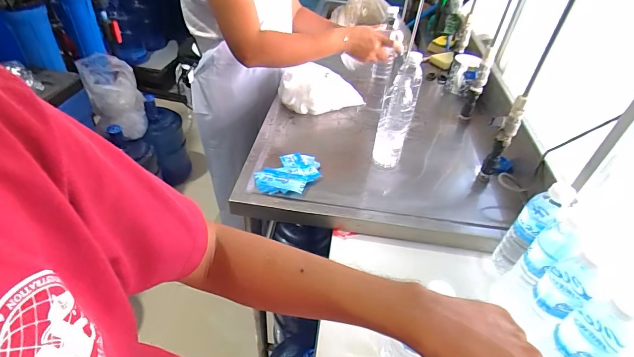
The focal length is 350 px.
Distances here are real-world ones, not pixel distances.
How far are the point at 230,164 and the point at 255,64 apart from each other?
1.282 ft

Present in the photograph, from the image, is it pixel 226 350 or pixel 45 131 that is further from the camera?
pixel 226 350

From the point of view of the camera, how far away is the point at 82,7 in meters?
1.33

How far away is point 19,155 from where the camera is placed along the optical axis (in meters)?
0.18

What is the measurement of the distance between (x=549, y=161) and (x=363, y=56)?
0.46 meters

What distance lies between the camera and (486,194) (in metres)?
0.78

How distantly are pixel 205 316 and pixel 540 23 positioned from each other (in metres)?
1.71

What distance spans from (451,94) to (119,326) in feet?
3.43

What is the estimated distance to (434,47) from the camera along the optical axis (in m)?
1.27

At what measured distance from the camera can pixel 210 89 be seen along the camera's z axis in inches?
40.28

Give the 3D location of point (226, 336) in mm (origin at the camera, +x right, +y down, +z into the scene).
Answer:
(-407, 706, 1580)

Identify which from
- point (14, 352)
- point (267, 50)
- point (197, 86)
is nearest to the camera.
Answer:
point (14, 352)

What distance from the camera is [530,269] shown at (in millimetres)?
532

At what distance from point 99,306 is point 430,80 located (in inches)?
43.29

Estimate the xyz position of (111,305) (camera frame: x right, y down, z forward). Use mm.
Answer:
(-151, 93, 259)

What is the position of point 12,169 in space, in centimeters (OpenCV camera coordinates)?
(-15.2, -0.4, 17.6)

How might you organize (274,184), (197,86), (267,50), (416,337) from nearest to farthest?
(416,337), (274,184), (267,50), (197,86)

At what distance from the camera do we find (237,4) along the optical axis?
76.5 cm

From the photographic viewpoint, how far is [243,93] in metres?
1.01

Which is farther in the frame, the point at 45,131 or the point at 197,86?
the point at 197,86

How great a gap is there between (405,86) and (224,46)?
508mm

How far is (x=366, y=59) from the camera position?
0.86 metres

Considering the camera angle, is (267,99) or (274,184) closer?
(274,184)
